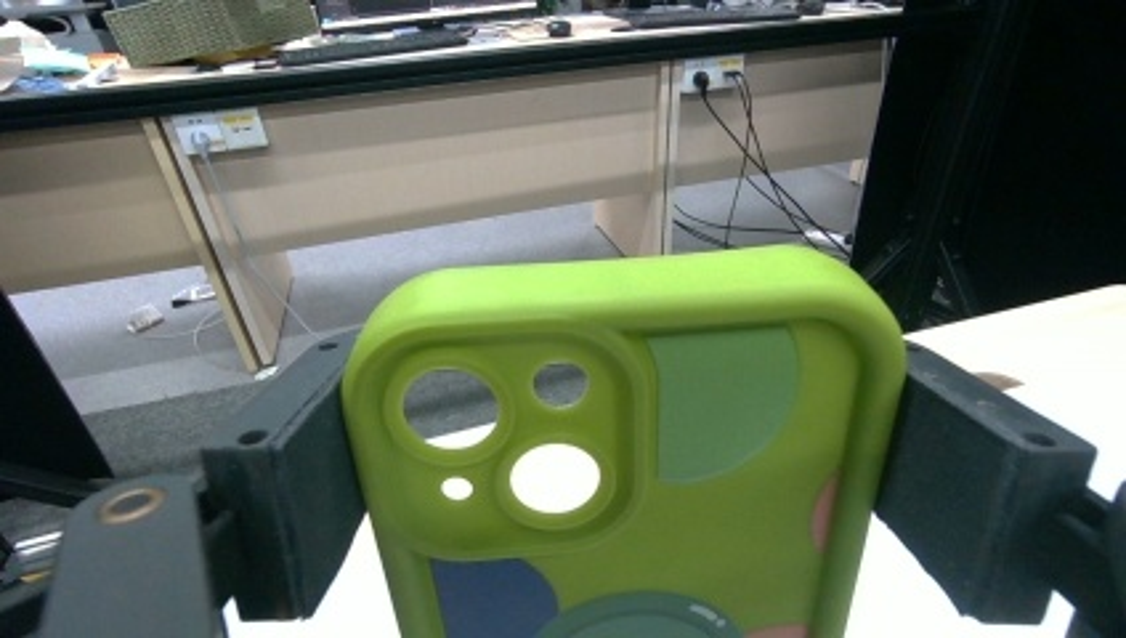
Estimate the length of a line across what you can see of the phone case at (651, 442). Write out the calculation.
Physical size ≈ 7.2 cm
Edges: (351, 442), (885, 442)
Size in pixels = 885 - 351 = 534 px
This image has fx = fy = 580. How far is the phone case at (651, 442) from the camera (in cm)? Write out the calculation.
Distance = focal length · physical size / size in pixels = 580 · 7.2 / 534 = 7.8 cm
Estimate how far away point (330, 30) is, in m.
1.607
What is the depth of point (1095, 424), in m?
0.366
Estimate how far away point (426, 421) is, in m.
1.403
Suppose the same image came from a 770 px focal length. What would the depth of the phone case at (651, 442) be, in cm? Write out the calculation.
Distance = focal length · physical size / size in pixels = 770 · 7.2 / 534 = 10.4 cm
